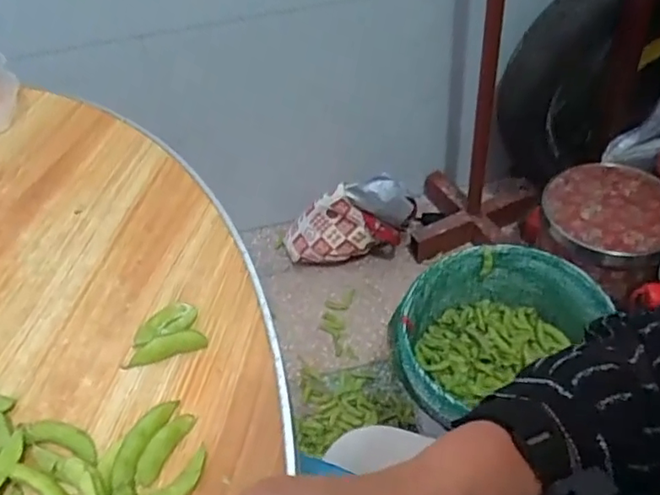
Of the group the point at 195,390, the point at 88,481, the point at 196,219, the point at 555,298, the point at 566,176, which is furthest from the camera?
the point at 566,176

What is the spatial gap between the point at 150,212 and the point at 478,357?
0.617 meters

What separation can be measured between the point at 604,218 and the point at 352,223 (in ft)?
1.769

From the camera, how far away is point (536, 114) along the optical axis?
4.722ft

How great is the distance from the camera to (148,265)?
1.527ft

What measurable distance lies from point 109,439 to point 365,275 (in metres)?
1.103

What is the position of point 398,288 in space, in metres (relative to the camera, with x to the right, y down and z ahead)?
(0.168, 0.100, 1.423)

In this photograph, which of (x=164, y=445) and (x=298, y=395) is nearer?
(x=164, y=445)

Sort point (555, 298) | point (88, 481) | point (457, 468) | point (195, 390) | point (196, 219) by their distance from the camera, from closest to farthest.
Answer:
point (457, 468) < point (88, 481) < point (195, 390) < point (196, 219) < point (555, 298)

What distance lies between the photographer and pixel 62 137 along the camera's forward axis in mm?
619

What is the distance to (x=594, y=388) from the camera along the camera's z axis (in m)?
0.294

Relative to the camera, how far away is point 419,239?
4.574 feet

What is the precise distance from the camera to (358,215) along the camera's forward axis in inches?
52.80

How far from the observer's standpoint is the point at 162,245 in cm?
47.9

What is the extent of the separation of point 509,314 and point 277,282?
618mm

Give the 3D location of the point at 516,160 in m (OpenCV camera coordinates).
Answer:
(0.522, -0.245, 1.605)

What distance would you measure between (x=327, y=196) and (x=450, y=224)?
30.7 cm

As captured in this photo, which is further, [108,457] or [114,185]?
[114,185]

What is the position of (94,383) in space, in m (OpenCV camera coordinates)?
(-0.157, 0.090, 0.396)

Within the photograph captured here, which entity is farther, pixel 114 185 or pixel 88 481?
pixel 114 185

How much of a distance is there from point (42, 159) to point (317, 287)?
892 mm

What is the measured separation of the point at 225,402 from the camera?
37.4cm

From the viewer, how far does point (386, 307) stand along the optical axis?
4.591ft
